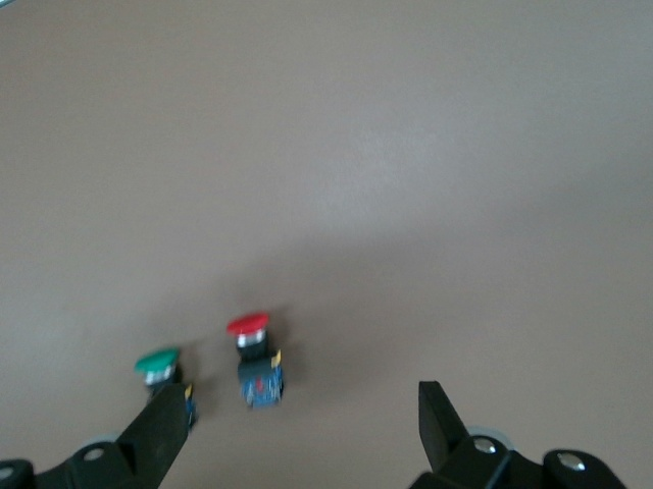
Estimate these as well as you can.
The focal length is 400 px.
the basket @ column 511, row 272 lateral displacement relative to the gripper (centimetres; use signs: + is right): no basket in this image
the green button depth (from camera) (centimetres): 36.2
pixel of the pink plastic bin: no pink plastic bin visible
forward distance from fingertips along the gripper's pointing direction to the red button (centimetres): 19.2
